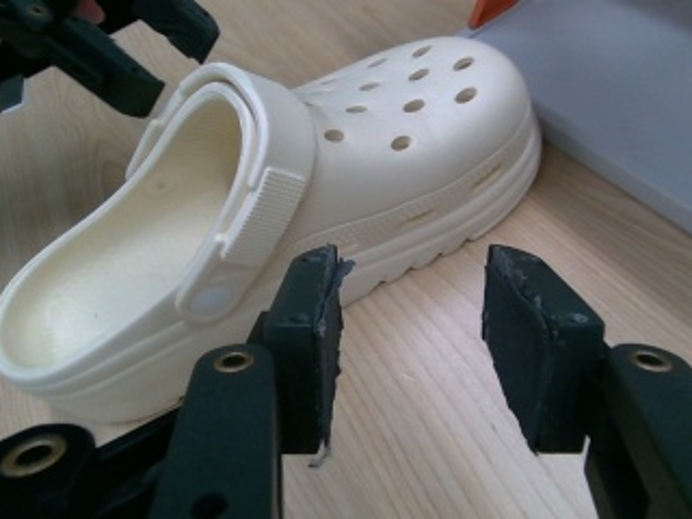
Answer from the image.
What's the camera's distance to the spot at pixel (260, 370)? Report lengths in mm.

About 69 mm from the camera.

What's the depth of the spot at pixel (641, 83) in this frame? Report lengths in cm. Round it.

It's roughly 24 cm from the lens.

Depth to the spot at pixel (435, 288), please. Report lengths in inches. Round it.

The depth is 9 in.

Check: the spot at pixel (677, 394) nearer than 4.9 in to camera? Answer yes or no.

Yes

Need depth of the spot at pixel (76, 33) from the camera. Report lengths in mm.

187 mm.

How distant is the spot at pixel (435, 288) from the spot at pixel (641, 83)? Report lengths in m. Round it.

Looks like 0.16 m.

